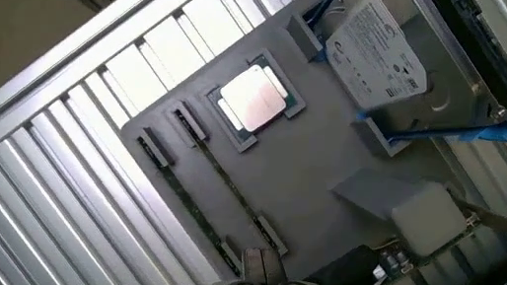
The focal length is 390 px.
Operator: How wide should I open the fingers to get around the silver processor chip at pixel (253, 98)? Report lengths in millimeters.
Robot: ~50mm
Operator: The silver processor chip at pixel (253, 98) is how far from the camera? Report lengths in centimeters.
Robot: ~30.4cm
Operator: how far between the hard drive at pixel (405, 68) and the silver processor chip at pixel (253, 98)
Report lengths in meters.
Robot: ~0.121m
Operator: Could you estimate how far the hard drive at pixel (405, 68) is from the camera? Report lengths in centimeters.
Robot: ~21.2cm
